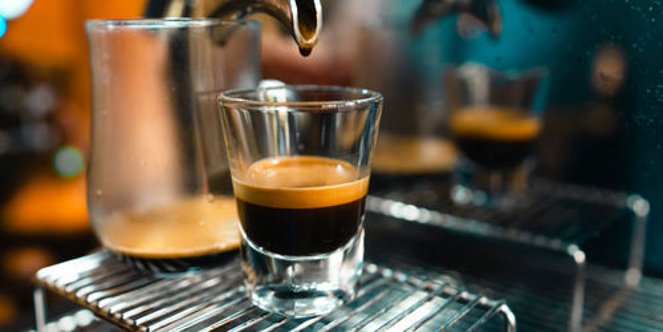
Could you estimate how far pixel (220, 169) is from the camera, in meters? Around 0.326 m
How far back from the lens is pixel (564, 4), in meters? Around 0.393 m
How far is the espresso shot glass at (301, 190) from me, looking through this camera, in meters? Around 0.289 m
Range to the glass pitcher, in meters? Around 0.319 m
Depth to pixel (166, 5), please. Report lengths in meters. Around 0.339 m
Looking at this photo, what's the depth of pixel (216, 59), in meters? Around 0.322 m
